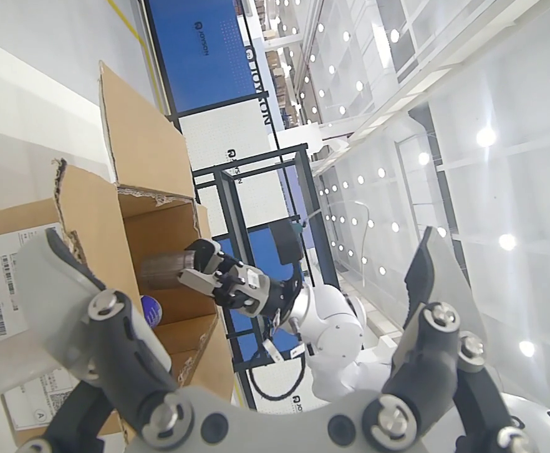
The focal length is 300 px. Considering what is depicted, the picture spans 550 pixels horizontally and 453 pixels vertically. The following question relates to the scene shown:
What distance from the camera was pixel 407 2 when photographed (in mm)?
4715

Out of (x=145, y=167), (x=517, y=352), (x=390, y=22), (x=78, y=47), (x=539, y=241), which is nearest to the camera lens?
(x=145, y=167)

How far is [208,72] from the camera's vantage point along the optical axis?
3.30 meters

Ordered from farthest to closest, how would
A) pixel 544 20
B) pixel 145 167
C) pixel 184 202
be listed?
pixel 544 20, pixel 184 202, pixel 145 167

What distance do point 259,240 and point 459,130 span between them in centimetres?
395.8

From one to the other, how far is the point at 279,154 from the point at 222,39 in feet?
9.48

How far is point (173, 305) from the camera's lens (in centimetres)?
57.3

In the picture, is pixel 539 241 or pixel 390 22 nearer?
pixel 539 241

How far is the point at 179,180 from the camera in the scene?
48.7 centimetres

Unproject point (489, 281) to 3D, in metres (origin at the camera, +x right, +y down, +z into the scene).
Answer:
(3.545, 0.911, 4.792)

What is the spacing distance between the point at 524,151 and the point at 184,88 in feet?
14.56

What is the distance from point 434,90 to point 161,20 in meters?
4.54

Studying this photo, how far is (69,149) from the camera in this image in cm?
47.4

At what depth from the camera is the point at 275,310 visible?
42.1cm

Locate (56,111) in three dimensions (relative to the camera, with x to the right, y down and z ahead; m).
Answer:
(-0.345, -0.181, 0.457)

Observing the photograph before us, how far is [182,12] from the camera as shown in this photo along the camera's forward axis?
323.1 centimetres

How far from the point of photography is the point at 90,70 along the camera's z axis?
189.0cm

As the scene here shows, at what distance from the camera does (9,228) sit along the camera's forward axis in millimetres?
260

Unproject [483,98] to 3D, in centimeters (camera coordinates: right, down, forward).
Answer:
(313.0, -192.4, 424.9)

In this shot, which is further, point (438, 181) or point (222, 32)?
point (438, 181)

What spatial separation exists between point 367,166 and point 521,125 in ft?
11.94

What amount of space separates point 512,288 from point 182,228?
544.0 cm
